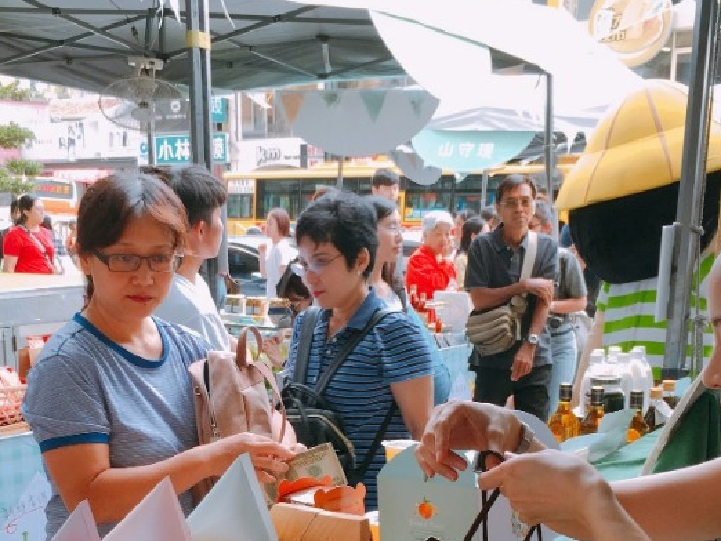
Identify whichever of the black-framed eyeglasses at (136, 260) and the man in background at (196, 251) lies farther from the camera.
Answer: man in background
Distance of the surface at (142, 105) from the lens? Give it in metres.
Answer: 4.67
The surface at (344, 256) and the surface at (126, 215): which of them is farther from the lens?
Answer: surface at (344, 256)
Tell me the distance from the viewpoint to the surface at (82, 432). Give it in metres.
Answer: 1.88
